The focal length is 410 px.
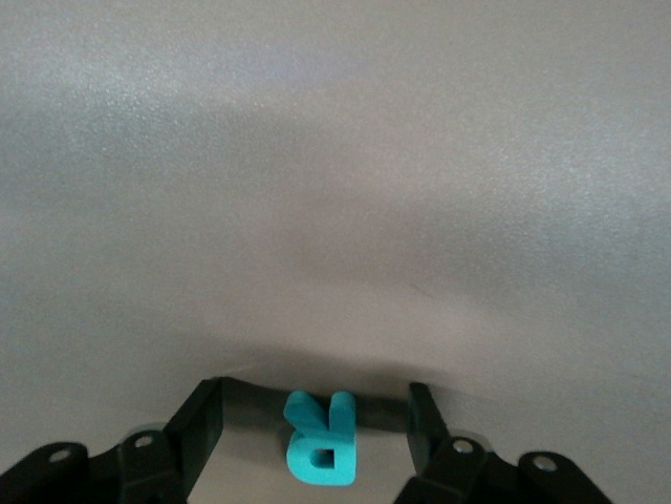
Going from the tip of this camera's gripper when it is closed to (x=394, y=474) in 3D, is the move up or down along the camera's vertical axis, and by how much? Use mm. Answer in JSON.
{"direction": "down", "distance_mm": 21}

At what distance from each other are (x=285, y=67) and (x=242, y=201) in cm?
4.5

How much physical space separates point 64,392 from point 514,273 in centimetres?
17.2

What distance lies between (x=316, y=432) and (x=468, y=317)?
68mm

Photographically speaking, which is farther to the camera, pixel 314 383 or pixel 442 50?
pixel 314 383

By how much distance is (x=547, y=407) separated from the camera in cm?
14.6

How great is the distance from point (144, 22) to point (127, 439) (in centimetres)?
12.5

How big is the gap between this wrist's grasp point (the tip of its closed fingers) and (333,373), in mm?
27

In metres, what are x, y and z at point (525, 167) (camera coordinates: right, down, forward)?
(0.060, -0.029, 0.130)

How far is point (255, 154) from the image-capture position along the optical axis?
5.26 inches

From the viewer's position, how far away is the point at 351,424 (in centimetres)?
14.4

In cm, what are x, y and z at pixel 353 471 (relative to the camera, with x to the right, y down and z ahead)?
(0.6, 7.9, 14.8)

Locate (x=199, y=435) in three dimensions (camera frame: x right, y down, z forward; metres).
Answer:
(-0.046, 0.059, 0.133)

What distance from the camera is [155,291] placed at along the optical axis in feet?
0.475

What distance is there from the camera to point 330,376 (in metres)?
0.148

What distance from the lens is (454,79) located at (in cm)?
12.6

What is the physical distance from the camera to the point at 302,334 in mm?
145

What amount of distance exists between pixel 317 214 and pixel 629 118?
0.103 m

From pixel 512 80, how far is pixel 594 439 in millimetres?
130

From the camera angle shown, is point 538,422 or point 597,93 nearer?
point 597,93

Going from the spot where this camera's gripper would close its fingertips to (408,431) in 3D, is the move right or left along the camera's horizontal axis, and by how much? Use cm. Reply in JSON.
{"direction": "right", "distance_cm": 3.6}

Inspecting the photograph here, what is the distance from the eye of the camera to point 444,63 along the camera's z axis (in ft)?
0.411

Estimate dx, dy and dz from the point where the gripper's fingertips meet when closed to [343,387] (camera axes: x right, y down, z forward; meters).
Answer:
(0.012, -0.014, -0.016)

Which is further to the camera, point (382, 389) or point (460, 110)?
point (382, 389)

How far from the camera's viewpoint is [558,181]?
0.130m
